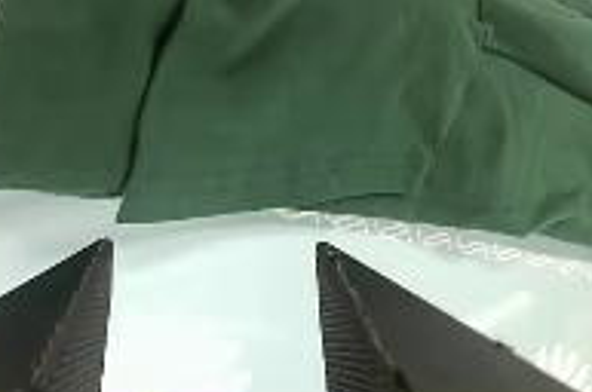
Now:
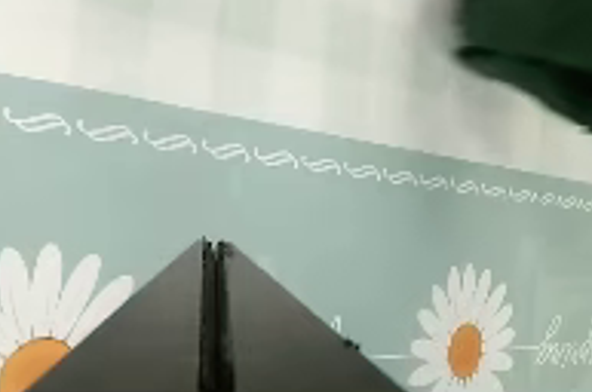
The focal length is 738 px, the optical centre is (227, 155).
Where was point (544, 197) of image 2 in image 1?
out of view
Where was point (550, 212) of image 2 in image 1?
out of view
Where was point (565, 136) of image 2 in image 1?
out of view
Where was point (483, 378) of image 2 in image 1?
out of view
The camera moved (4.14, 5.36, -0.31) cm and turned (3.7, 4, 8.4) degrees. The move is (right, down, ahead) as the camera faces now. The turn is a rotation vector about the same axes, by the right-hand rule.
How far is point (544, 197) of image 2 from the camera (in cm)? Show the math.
Match in image 1: out of view, so can't triangulate
Depth ≈ 56.5 cm
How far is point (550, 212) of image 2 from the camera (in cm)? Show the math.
Match in image 1: out of view, so can't triangulate
Depth ≈ 57.0 cm
